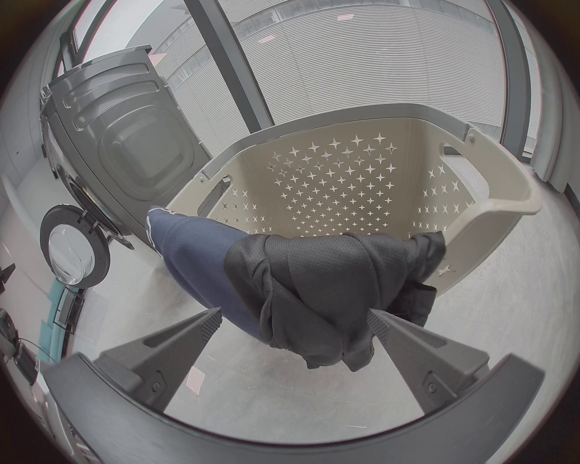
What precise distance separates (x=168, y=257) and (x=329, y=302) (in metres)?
0.14

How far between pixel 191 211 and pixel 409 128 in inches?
14.51

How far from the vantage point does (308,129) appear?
0.816 ft

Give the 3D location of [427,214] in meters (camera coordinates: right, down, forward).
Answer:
(0.235, -0.030, 0.213)

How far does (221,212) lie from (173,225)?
0.16 meters

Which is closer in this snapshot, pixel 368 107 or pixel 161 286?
pixel 368 107

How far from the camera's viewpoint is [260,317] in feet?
0.36

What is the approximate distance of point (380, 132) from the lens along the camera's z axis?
21.5 centimetres

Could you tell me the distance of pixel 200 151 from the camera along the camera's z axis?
0.49 m

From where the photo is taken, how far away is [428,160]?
18.4 cm

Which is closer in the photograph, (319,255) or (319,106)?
(319,255)

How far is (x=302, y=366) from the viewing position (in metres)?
0.28

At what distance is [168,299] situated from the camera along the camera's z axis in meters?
0.56

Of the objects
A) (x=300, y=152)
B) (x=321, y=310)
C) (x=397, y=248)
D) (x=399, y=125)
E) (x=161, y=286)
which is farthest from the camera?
(x=161, y=286)

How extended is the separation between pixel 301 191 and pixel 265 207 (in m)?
0.10

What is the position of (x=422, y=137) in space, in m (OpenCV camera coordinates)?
(0.207, -0.147, 0.176)

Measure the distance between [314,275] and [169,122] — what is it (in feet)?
2.01

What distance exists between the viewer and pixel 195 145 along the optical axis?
18.31 inches

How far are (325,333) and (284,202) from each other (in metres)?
0.33

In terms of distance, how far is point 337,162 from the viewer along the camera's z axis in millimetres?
282

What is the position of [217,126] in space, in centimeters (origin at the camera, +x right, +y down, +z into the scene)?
(-41.7, -60.9, 75.2)

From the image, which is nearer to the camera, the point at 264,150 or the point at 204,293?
the point at 204,293

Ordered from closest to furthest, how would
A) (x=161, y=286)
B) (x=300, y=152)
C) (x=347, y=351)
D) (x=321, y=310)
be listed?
(x=321, y=310)
(x=347, y=351)
(x=300, y=152)
(x=161, y=286)
